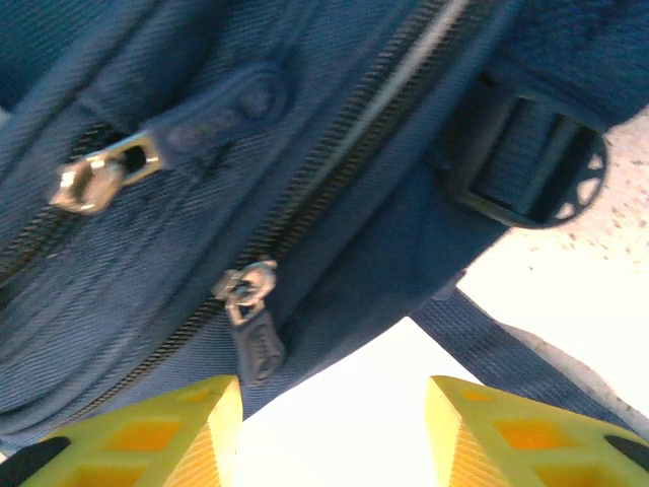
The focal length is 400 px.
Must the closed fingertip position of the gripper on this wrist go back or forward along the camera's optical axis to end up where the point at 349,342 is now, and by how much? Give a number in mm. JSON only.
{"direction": "forward", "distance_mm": 24}

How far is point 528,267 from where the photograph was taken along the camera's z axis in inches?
6.60

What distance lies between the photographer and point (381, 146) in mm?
94

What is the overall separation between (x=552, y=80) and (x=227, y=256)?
0.091 metres

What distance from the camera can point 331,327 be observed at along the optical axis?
0.377 ft

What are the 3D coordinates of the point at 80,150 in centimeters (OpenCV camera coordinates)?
(-4.4, -1.7, 7.1)

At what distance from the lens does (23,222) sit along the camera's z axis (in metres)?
0.073

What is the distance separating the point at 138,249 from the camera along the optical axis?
8.5 centimetres

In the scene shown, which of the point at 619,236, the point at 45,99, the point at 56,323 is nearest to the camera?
the point at 45,99

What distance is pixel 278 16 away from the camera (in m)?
0.076

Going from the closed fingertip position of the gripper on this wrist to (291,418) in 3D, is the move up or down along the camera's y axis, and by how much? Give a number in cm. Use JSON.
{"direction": "down", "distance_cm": 5.4}

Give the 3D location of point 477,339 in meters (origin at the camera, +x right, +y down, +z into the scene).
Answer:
(0.066, 0.040, 0.174)

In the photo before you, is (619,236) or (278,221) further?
(619,236)

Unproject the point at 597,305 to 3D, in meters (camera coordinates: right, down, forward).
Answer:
(0.111, 0.024, 0.161)

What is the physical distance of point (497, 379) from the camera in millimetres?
171

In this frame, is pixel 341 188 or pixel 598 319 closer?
pixel 341 188

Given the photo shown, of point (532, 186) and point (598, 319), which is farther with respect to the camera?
point (598, 319)

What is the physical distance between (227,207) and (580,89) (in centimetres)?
9.3

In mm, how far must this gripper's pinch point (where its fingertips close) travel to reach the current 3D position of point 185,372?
41

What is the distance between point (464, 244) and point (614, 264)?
0.088 m

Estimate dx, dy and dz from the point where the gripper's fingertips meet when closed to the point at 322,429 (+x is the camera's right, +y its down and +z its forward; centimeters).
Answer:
(-0.3, 5.7, 10.7)

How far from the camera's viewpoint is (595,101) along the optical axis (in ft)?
0.335

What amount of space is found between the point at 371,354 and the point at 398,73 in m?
0.138

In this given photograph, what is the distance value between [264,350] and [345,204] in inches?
1.79

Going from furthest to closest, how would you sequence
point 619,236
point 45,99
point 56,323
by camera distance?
point 619,236
point 56,323
point 45,99

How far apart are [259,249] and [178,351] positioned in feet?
0.113

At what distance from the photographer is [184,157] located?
2.98 inches
